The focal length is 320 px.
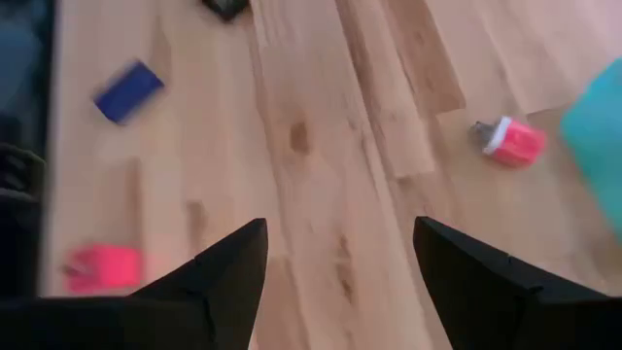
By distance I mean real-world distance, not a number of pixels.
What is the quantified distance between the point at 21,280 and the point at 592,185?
493mm

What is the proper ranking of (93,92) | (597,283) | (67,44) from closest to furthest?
(597,283) < (93,92) < (67,44)

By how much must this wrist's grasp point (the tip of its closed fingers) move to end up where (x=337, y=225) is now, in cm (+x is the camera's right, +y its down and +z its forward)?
(0.6, 2.3, 15.4)

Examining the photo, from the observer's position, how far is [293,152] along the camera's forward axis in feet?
0.938

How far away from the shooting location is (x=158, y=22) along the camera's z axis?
0.345m

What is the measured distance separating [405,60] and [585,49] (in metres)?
0.159

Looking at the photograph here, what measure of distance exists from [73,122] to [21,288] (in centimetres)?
16.1

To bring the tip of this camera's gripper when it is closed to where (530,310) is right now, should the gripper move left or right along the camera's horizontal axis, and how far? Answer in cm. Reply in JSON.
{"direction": "right", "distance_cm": 2.8}

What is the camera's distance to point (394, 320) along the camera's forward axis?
23.9 cm

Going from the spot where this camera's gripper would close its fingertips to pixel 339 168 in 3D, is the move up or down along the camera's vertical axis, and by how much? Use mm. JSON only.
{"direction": "up", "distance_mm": 24}

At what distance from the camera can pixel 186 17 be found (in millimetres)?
343

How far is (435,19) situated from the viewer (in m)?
0.306

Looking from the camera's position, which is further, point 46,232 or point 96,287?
point 46,232

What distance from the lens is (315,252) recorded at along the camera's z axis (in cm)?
25.9

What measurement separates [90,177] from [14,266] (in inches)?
3.97

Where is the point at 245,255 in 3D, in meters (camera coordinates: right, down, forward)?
(-0.018, 0.020, 0.079)

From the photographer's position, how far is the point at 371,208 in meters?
0.264

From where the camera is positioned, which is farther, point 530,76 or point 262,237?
point 530,76

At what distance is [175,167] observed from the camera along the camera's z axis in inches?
11.62

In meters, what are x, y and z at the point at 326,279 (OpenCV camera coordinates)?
(0.007, 0.084, 0.253)

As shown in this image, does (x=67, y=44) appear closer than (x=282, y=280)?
No

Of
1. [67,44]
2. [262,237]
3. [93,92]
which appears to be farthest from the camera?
[67,44]

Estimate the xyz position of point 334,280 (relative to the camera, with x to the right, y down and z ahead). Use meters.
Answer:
(0.014, 0.085, 0.252)

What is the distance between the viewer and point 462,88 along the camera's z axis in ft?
0.931

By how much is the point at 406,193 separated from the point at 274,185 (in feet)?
0.374

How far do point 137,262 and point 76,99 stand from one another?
19.3 centimetres

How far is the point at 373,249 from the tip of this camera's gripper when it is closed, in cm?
15.6
